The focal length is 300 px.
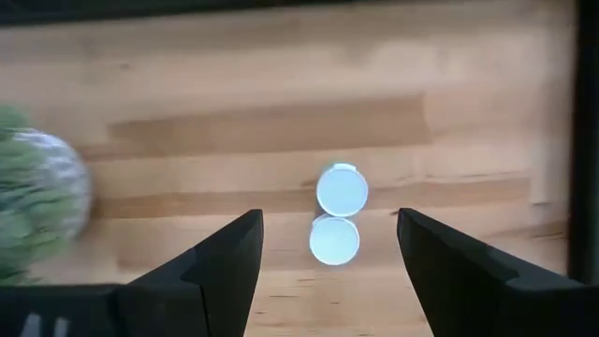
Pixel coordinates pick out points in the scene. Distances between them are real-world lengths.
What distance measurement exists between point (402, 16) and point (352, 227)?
5.94 inches

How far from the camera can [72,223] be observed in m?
0.190

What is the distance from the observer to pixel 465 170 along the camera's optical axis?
21.8cm

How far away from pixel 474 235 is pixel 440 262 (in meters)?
0.173

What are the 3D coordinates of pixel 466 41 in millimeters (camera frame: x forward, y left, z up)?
(209, -113, 88)

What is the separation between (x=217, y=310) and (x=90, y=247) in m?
0.220

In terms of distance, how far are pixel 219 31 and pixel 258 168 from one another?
3.93 inches

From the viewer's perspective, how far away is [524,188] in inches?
8.52

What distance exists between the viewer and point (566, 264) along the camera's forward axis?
217 millimetres

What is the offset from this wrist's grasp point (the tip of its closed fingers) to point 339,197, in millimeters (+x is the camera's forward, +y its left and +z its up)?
(47, -7, 4)

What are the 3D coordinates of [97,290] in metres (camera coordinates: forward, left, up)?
(0.035, 0.024, -0.014)

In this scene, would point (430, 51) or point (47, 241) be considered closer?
point (47, 241)

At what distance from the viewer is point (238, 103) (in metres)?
0.216

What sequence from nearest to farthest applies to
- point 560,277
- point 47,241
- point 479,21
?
point 560,277
point 47,241
point 479,21

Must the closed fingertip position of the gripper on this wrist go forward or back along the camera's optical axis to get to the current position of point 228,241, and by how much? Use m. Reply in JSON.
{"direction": "back", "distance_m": 0.032}

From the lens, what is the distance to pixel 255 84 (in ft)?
0.704

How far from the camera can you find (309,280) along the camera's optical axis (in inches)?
8.99

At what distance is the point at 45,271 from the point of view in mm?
231

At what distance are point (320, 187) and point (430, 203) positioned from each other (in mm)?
107

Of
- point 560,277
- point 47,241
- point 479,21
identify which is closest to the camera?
point 560,277

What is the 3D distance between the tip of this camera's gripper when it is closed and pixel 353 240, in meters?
0.055

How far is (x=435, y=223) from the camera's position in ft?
0.293

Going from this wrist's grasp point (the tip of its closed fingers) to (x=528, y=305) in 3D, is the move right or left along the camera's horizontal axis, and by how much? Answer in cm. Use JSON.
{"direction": "right", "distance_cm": 2.8}

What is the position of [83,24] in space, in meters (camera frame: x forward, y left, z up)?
(0.212, 0.157, 0.102)

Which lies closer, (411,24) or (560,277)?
(560,277)

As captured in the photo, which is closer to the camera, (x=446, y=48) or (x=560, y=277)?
(x=560, y=277)

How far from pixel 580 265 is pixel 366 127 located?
0.179m
